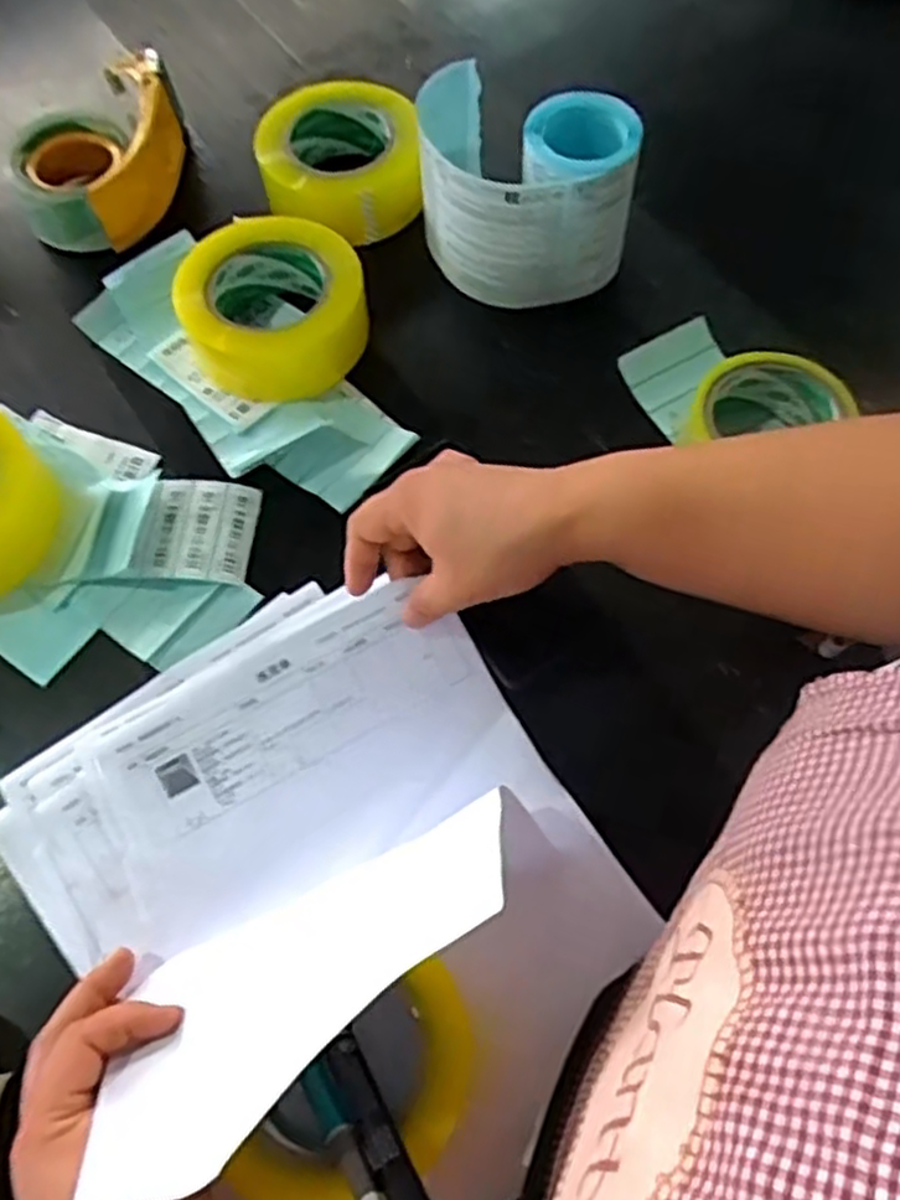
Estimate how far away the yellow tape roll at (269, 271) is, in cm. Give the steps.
Opposite edges: (172, 307), (367, 307)
True size ≈ 13.5 cm
Apparent size = 367 - 172 = 195 px
Focal length ≈ 860 px
Depth = focal length * true size / apparent size = 860 * 13.5 / 195 = 59.5 cm
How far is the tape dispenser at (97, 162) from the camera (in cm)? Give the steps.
Opposite edges: (122, 56), (120, 252)
True size ≈ 15.3 cm
Apparent size = sqrt((122 - 120)^2 + (252 - 56)^2) = 196 px
Depth = focal length * true size / apparent size = 860 * 15.3 / 196 = 67.1 cm
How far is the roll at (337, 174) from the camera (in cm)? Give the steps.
Opposite edges: (253, 155), (419, 155)
True size ≈ 12.8 cm
Apparent size = 419 - 253 = 166 px
Depth = focal length * true size / apparent size = 860 * 12.8 / 166 = 66.3 cm
